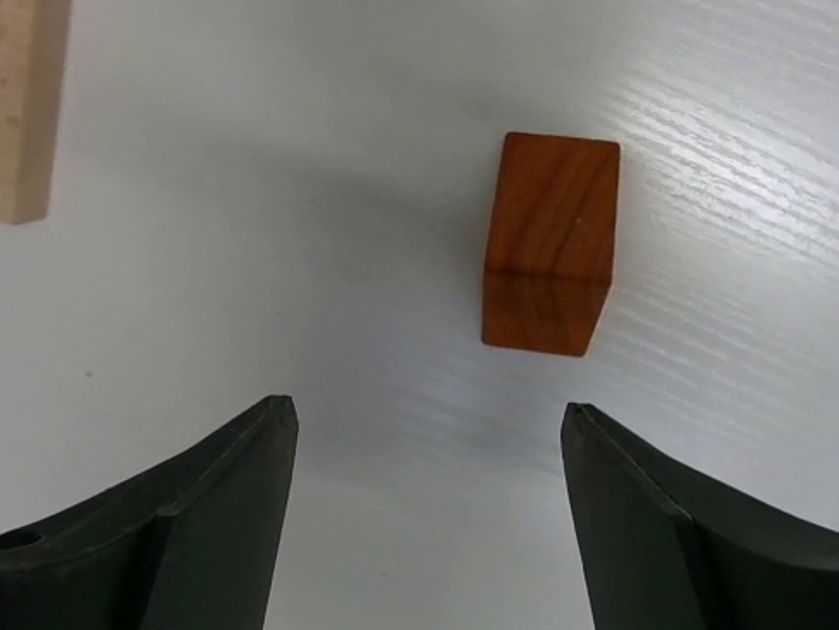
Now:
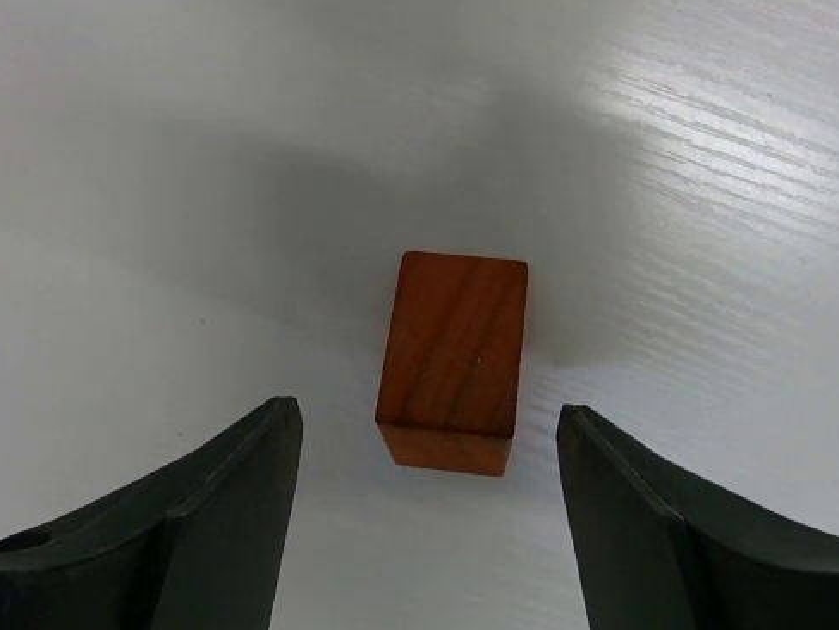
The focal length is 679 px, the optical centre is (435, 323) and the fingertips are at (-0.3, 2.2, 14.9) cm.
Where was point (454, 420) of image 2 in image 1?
[557, 268]
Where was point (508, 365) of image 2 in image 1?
[605, 225]
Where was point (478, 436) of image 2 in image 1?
[578, 285]
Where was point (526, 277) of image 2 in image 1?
[619, 155]
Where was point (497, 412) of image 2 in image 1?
[596, 263]
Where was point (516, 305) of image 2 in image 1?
[611, 177]
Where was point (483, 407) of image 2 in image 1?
[584, 258]
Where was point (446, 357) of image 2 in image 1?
[547, 217]
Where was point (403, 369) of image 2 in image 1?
[508, 226]
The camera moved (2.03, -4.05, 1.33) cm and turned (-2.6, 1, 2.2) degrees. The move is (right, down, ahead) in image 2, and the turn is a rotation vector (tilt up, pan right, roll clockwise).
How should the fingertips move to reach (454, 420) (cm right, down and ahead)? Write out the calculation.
Same point in image 1: (557, 268)
Lens distortion: small
With the camera's turn undone = (557, 268) rotated by (2.6, -1, -2.2) degrees = (543, 233)
Parallax in y = 233 − 420 = -187 px
Pixels from centre = 233 − 323 = -90 px
Depth = (focal length × move down − pixels from centre × move ahead) / parallax = (679 × (-4.05) − (-90) × 1.33) / (-187) = (-2749.95 − (-119.7)) / (-187) = -2630.25 / (-187) = 14.1 cm
Right of the camera = (x − centre x) × depth / focal length = (454 − 435) × 14.1 / 679 = 0.4 cm
Down from the camera = (y − centre y) × depth / focal length = (420 − 323) × 14.1 / 679 = 2.0 cm
Offset = (right, down, depth) − fingertips = (0.4, 2.0, 14.1) − (-0.3, 2.2, 14.9) = (0.7, -0.2, -0.8) cm
Between the fingers? yes
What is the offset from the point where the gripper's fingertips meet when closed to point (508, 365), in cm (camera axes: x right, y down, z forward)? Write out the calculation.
Same point in image 1: (605, 225)
Lens distortion: small
With the camera's turn undone = (605, 225) rotated by (2.6, -1, -2.2) degrees = (589, 188)
Parallax in y = 188 − 365 = -177 px
Pixels from centre = 188 − 323 = -135 px
Depth = (focal length × move down − pixels from centre × move ahead) / parallax = (679 × (-4.05) − (-135) × 1.33) / (-177) = (-2749.95 − (-179.55)) / (-177) = -2570.4 / (-177) = 14.5 cm
Right of the camera = (x − centre x) × depth / focal length = (508 − 435) × 14.5 / 679 = 1.6 cm
Down from the camera = (y − centre y) × depth / focal length = (365 − 323) × 14.5 / 679 = 0.9 cm
Offset = (right, down, depth) − fingertips = (1.6, 0.9, 14.5) − (-0.3, 2.2, 14.9) = (1.9, -1.3, -0.4) cm
Between the fingers? maybe
